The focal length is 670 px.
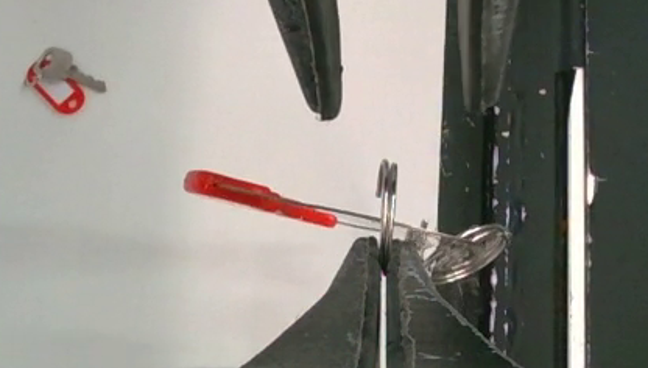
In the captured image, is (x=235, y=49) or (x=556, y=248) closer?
(x=556, y=248)

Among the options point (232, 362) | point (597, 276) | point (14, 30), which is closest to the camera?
point (597, 276)

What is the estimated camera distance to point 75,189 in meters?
0.473

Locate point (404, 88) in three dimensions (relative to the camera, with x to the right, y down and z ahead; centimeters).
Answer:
(5.6, -6.6, 45.5)

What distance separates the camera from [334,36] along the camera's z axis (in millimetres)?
109

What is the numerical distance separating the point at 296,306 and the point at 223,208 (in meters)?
0.081

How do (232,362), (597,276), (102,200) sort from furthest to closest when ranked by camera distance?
1. (102,200)
2. (232,362)
3. (597,276)

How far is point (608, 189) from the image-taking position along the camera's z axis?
16.38 inches

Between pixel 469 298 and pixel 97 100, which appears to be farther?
pixel 97 100

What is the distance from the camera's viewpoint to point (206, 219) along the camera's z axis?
455mm

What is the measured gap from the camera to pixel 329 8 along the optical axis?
0.107 m

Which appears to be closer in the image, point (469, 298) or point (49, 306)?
point (469, 298)

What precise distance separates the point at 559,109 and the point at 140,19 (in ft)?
0.985

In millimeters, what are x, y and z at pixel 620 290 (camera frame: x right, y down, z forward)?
(186, 67, 404)

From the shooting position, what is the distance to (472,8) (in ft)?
0.332

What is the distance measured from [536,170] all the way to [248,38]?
0.718ft

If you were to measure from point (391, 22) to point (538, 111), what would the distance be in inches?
4.69

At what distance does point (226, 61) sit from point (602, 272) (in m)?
0.288

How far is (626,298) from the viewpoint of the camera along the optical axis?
1.320 ft

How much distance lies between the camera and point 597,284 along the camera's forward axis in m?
0.407

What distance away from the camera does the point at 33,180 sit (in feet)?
1.569

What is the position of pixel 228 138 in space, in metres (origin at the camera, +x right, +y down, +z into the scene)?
(-0.064, -0.031, 0.465)

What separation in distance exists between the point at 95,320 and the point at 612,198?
34.5 centimetres
